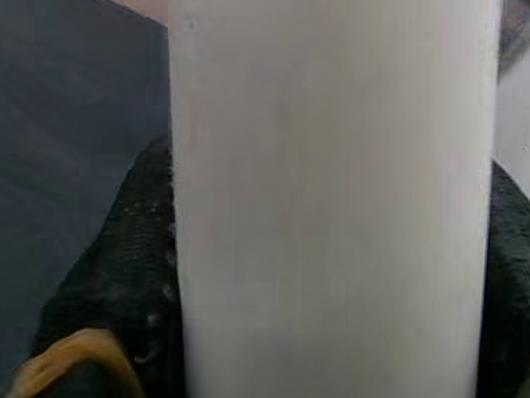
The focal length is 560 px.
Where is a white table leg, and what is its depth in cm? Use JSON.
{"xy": [333, 72], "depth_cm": 5.2}
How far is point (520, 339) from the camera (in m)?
0.056
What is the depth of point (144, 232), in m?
0.063
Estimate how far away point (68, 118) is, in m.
0.399
